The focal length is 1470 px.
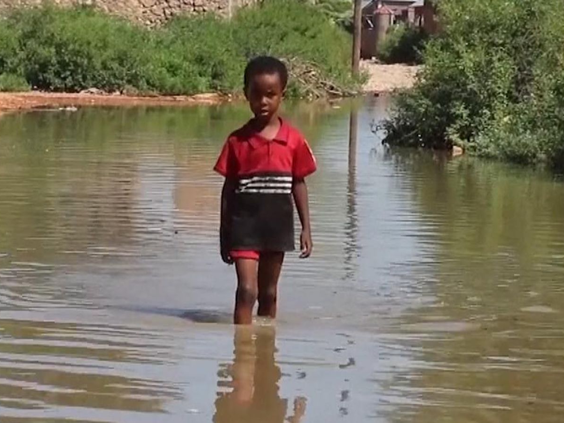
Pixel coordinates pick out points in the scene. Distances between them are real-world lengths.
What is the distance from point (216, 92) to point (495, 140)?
18698 millimetres

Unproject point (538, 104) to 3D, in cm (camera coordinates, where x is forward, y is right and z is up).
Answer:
(2010, 350, 146)

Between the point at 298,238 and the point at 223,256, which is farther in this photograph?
the point at 298,238

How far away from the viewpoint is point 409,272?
9.94m

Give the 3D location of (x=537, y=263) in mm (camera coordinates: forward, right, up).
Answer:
(10441, 1815, -369)

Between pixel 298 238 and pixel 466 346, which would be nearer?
pixel 466 346

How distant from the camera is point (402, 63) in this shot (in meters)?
62.5

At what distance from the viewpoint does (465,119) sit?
21486mm

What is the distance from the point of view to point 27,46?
1407 inches

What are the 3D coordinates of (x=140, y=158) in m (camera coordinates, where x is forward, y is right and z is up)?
(18.32, -1.77, 0.67)

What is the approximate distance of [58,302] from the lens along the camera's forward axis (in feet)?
27.2

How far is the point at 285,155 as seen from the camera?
24.2ft

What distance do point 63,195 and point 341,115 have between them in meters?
18.3

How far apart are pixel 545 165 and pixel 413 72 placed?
3131 cm

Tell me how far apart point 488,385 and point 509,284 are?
305 cm

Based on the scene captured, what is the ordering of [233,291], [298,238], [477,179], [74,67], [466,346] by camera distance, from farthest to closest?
[74,67] > [477,179] > [298,238] > [233,291] > [466,346]

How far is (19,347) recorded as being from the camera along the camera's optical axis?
273 inches

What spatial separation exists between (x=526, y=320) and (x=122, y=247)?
3.53m

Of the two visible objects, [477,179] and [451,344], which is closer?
[451,344]

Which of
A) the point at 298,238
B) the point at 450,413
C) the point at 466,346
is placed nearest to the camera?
the point at 450,413

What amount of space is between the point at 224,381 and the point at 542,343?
6.29ft

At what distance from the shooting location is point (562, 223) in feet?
42.3

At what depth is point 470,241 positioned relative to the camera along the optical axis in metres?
11.6
